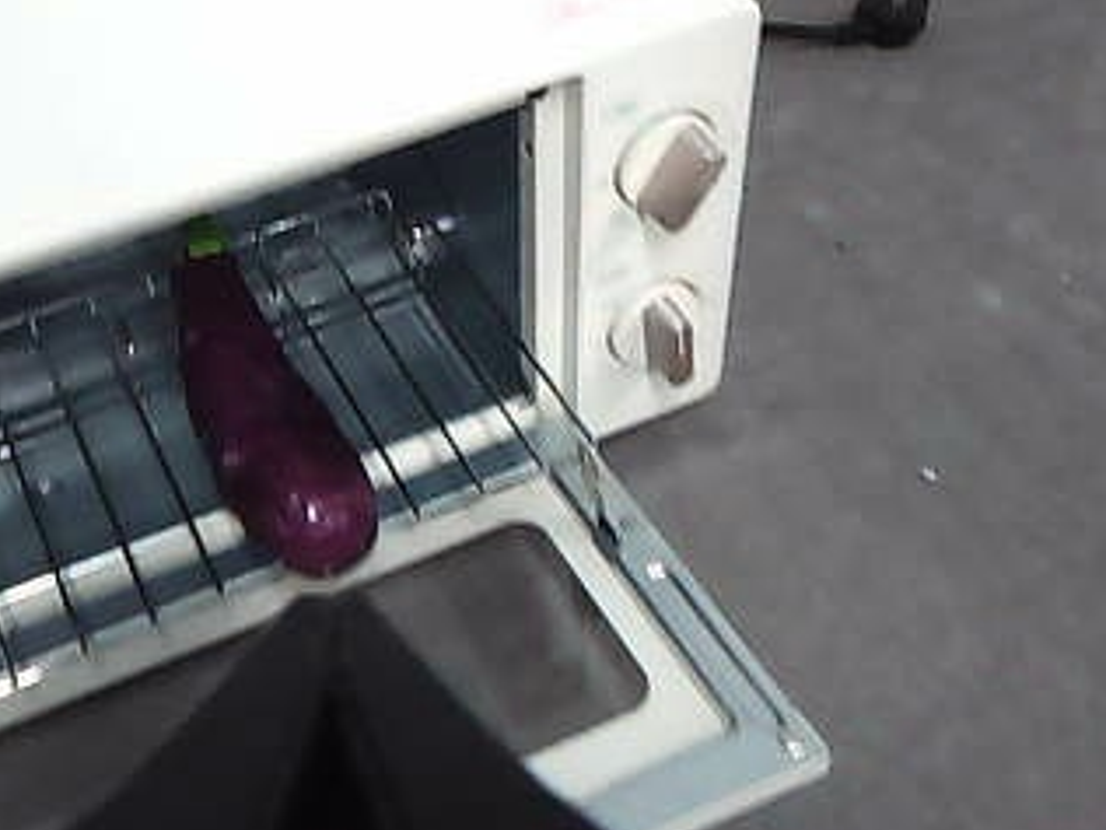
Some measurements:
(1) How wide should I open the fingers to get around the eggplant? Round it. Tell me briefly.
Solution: A gripper closing on the eggplant needs an opening of about 0.04 m.
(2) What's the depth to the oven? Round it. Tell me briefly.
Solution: The distance from the camera to the oven is 0.50 m.
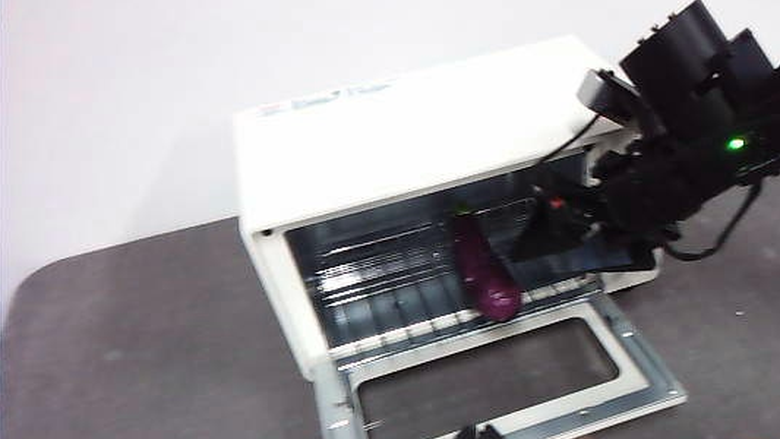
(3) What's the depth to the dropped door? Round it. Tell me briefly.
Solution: The distance from the camera to the dropped door is 0.62 m.
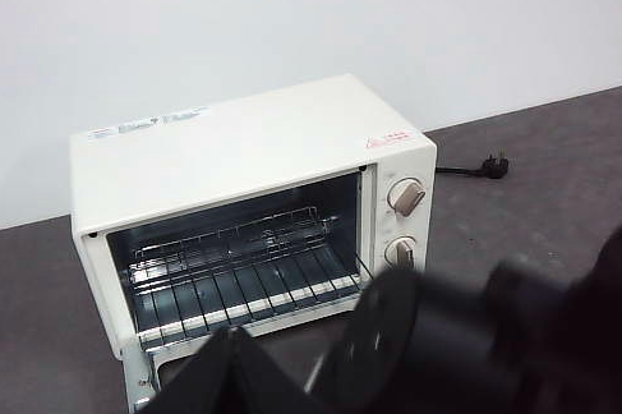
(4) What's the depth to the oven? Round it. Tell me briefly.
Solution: The distance from the camera to the oven is 0.62 m.
